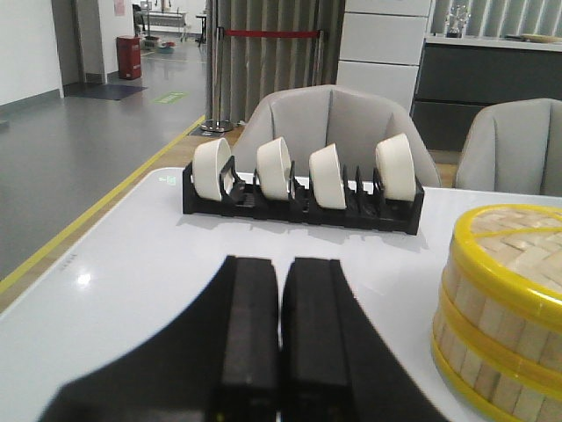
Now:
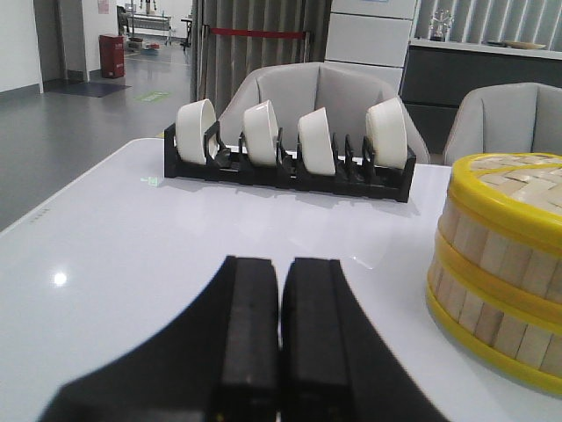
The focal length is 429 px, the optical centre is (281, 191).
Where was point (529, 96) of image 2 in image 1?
[543, 113]
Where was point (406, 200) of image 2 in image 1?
[415, 233]
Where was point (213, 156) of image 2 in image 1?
[229, 191]
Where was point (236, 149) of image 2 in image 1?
[251, 181]
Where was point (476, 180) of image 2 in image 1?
[475, 245]
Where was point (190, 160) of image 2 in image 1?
[206, 197]
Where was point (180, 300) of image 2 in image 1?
hidden
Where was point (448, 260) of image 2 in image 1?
[450, 317]
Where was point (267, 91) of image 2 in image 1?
[280, 116]
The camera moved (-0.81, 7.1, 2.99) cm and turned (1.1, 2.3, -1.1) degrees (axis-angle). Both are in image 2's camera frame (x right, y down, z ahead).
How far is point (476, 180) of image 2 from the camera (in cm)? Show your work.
Match in image 1: (475, 245)
Lens distortion: small
Without the rotation = (475, 245) rotated by (-1.1, -2.3, 1.1) degrees = (454, 256)
Parallax in y = 256 - 180 = 76 px
Pixels from centre = 256 - 191 = 65 px
Depth = (focal length * move down - pixels from centre * move ahead) / parallax = (429 * 7.1 - 65 * 2.99) / 76 = (3045.9 - 194.35) / 76 = 2851.55 / 76 = 37.5 cm
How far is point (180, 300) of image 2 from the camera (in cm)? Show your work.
Match in image 1: hidden, so can't triangulate
Depth ~ 41.5 cm
